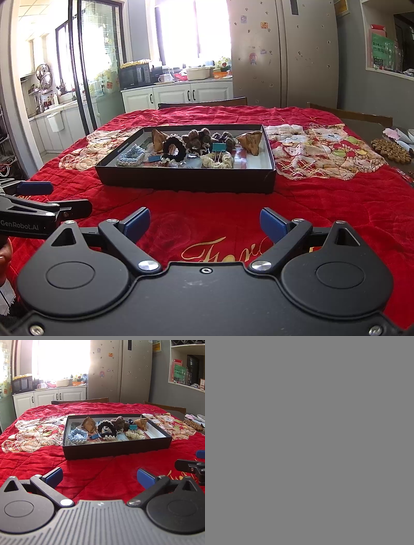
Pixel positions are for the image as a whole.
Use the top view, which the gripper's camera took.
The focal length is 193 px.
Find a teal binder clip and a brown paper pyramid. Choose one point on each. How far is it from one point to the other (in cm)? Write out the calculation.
Teal binder clip: at (219, 147), depth ~ 37.1 cm
Brown paper pyramid: at (252, 142), depth ~ 38.9 cm
Offset in the image plane ~ 7.1 cm
Depth offset = 38.9 - 37.1 = 1.8 cm
Straight-line distance = sqrt(offset in the image plane**2 + depth offset**2) = sqrt(7.1**2 + 1.8**2) = 7.3 cm
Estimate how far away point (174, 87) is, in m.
1.938
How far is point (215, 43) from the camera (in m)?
2.024
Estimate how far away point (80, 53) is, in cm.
143.0
